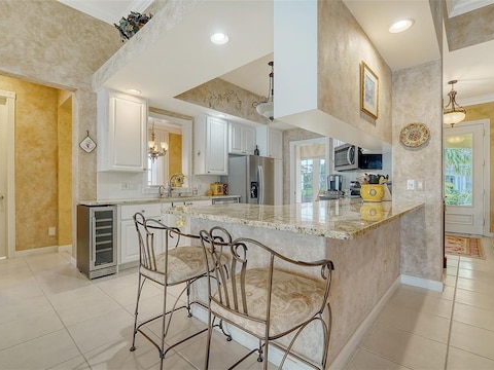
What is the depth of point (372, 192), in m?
2.564
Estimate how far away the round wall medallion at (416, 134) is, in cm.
277.7
